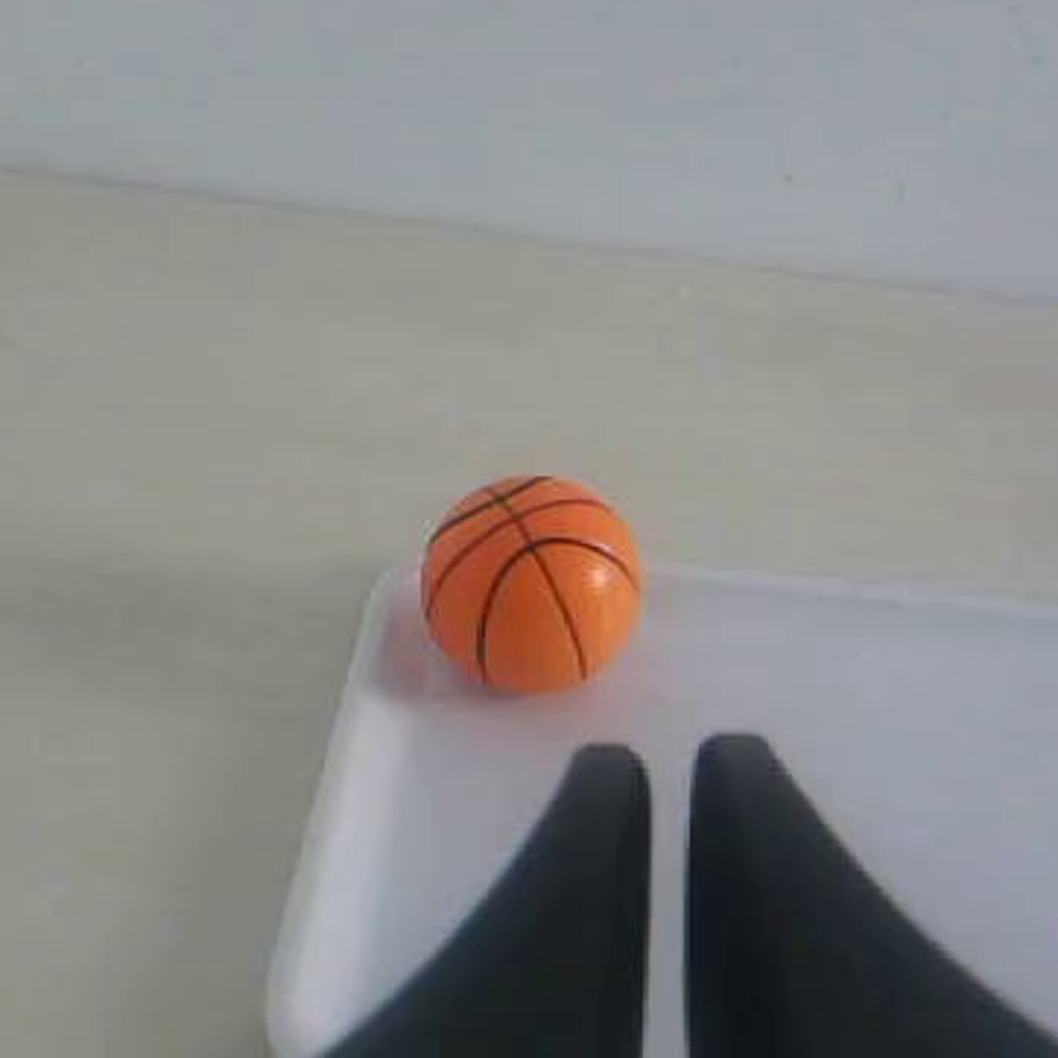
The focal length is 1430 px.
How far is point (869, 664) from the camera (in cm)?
43.6
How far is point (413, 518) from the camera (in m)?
0.471
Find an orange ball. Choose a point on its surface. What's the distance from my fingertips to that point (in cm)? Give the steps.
Where the fingertips would meet: pixel (689, 908), depth ≈ 12.0 cm
Orange ball: pixel (533, 583), depth ≈ 36.9 cm
Ahead = object depth - fingertip depth = 36.9 - 12.0 = 24.9 cm
Right of the fingertips ≈ -3.7 cm
Down from the fingertips ≈ -1.7 cm
Distance = √(ahead² + right² + down²) = √(24.9² + (-3.7)² + (-1.7)²) = 25.2 cm
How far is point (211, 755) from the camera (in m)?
0.370
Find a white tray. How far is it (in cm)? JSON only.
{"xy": [998, 857], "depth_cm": 37.7}
